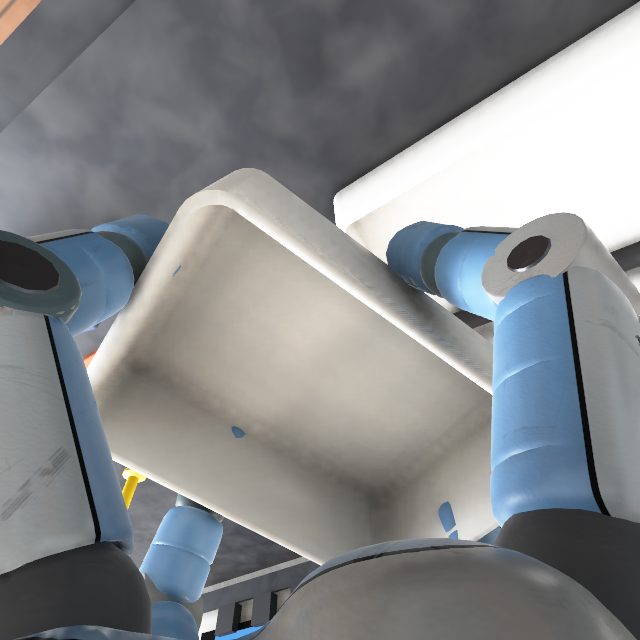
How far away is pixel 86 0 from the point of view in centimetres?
28.1

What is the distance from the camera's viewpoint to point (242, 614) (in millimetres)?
701

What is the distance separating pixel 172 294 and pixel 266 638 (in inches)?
4.91

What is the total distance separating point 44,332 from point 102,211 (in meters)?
0.32

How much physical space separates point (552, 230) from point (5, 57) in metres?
0.39

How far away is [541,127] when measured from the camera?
29.8 cm

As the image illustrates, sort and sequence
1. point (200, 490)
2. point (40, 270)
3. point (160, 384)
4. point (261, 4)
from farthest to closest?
point (261, 4)
point (160, 384)
point (200, 490)
point (40, 270)

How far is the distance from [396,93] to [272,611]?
0.73 m

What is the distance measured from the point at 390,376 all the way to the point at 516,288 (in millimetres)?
87

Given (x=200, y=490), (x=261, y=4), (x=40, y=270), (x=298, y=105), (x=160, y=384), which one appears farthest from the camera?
(x=298, y=105)

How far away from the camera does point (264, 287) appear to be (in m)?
0.14

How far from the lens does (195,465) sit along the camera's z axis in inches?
5.51

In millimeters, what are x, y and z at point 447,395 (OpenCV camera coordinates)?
(49, 29, 160)

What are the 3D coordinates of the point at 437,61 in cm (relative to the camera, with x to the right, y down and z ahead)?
(7.9, -17.4, 27.9)

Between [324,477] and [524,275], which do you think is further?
[324,477]

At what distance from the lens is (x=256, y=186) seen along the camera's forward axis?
4.17 inches

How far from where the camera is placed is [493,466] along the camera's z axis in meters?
0.06

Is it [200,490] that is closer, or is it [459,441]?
[200,490]

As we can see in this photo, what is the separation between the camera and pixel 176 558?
129mm

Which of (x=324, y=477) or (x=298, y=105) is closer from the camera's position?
(x=324, y=477)

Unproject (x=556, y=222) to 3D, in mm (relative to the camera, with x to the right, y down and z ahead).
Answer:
(45, -18, 79)

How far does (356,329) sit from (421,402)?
0.135 ft

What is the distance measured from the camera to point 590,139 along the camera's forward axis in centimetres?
30.3
